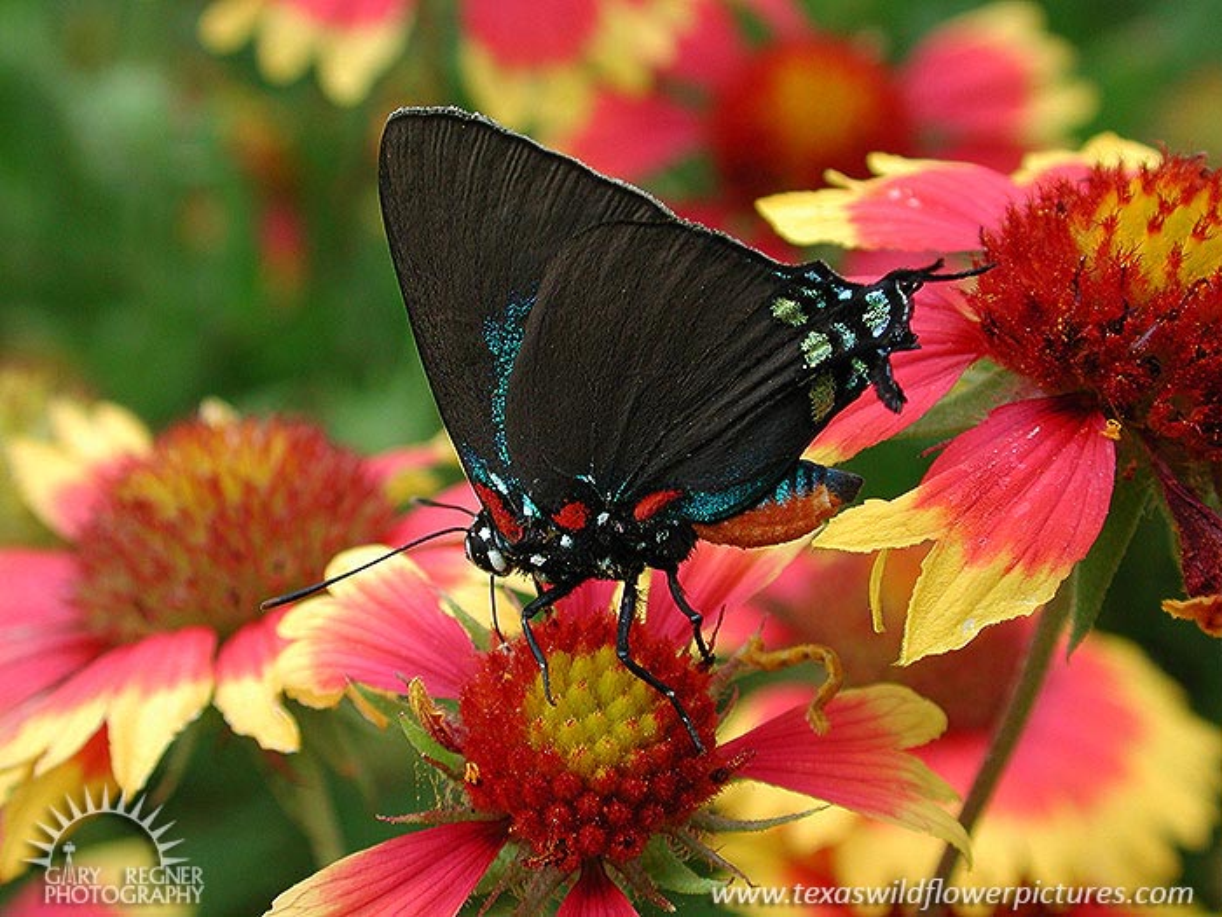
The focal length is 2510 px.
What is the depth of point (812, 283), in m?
0.132
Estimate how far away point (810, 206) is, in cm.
15.3
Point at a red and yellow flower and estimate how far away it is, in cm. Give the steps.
Pixel: (580, 741)
Endpoints: (287, 689), (926, 741)
Span in pixels = √((926 − 287)² + (741 − 689)²) = 641 px
True span ≈ 3.4 cm
Depth = focal length × true span ÷ span in pixels = 2510 × 3.4 ÷ 641 = 13.3 cm
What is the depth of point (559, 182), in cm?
13.2
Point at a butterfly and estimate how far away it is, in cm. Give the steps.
Pixel: (620, 365)
Endpoints: (379, 172), (819, 523)
Span in pixels = √((819 − 379)² + (523 − 172)²) = 563 px
True span ≈ 3.0 cm
Depth = focal length × true span ÷ span in pixels = 2510 × 3.0 ÷ 563 = 13.4 cm
